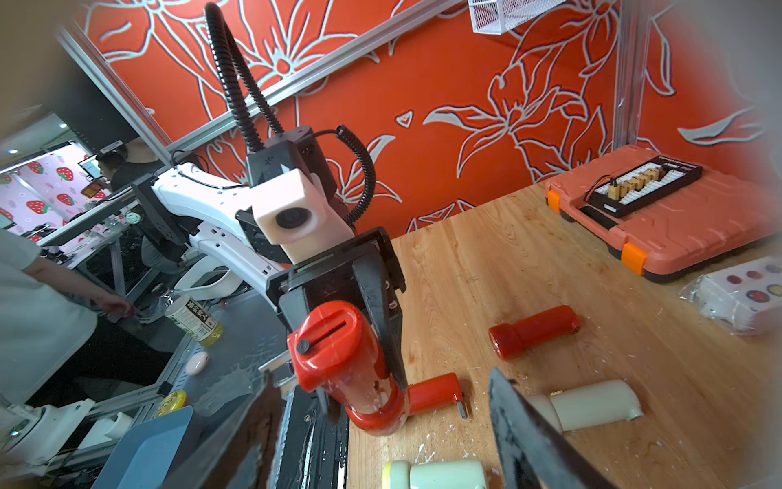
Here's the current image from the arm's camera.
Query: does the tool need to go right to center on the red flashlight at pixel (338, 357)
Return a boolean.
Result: false
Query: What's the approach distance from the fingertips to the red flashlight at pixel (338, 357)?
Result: 22 millimetres
